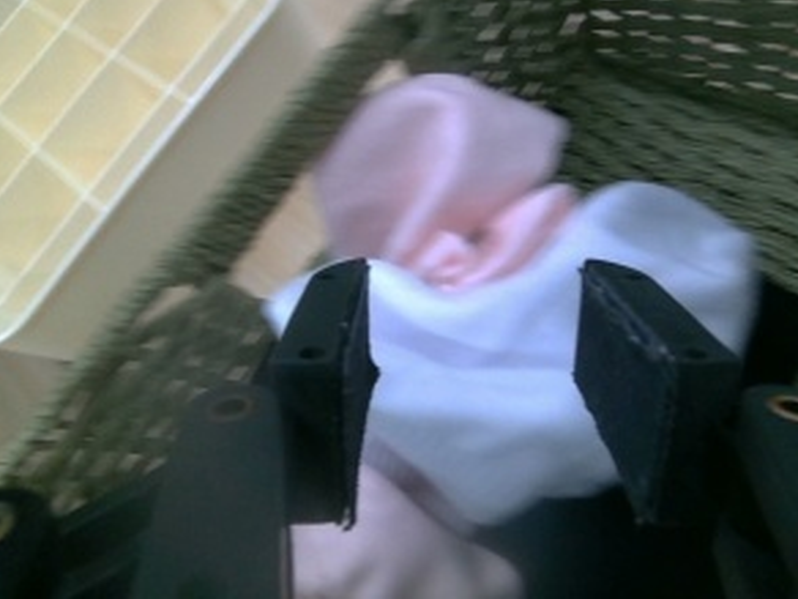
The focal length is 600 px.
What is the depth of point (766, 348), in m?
0.192
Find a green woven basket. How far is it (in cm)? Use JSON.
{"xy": [772, 75], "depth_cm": 20.6}
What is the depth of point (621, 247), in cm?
15.8
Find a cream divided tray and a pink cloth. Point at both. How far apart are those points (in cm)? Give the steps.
Cream divided tray: at (72, 72), depth ~ 34.3 cm
Pink cloth: at (438, 201), depth ~ 16.5 cm
Offset in the image plane ~ 22.9 cm
Depth offset = 34.3 - 16.5 = 17.8 cm
Straight-line distance = sqrt(offset in the image plane**2 + depth offset**2) = sqrt(22.9**2 + 17.8**2) = 29.0 cm
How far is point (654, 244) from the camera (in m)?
0.162
